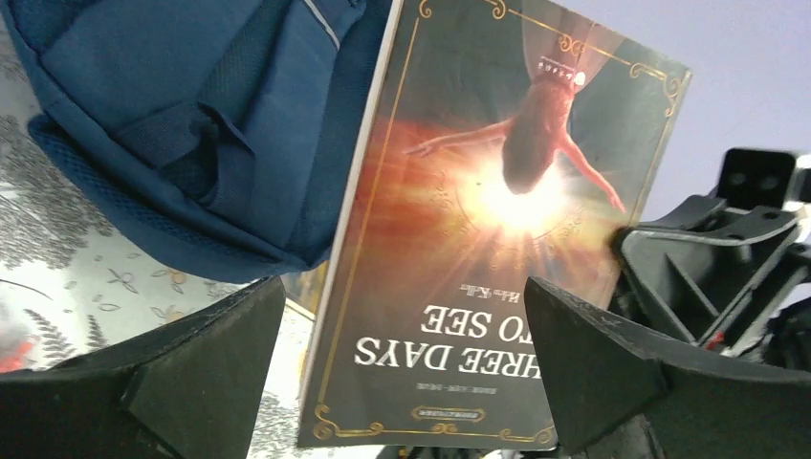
hmm, the bag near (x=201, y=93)... left of my hand or right?
left
Given the gripper's current pointing direction, how far ahead of the fingertips is the bag (inches)?
6.0 inches
To get my fingers lined up with the book near (x=522, y=107), which way and how far do I move sideways (inches)?
right 1.9 inches
How much more forward travel do the fingers need to be level with the book near (x=522, y=107) (inches)?
2.6 inches
